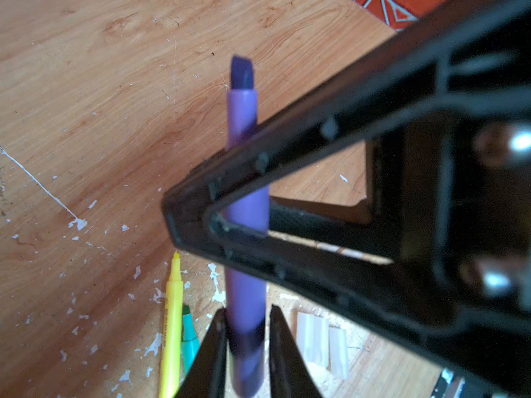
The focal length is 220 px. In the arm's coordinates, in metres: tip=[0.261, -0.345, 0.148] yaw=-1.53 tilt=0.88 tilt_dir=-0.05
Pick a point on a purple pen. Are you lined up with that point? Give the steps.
Purple pen: at (241, 113)
Spot straight below the gripper: (242, 320)
Gap right in the image ≈ -0.006 m
Gap up in the image ≈ 0.053 m
Image right, in the arm's axes = (cos(yaw), sin(yaw)) = (cos(-1.53), sin(-1.53)) = (0.041, -0.999)
Image up, in the arm's axes = (-sin(yaw), cos(yaw)) = (0.999, 0.041)
Move = gap right × image right + gap up × image up = -0.006 × (0.041, -0.999) + 0.053 × (0.999, 0.041) = (0.053, 0.008) m
Goal = tip + move = (0.261, -0.345) + (0.053, 0.008) = (0.314, -0.337) m
Distance to move = √(0.053² + 0.008²) = 0.054 m
Lined up (within 0.02 m)? 0.054 ≥ 0.02, so no
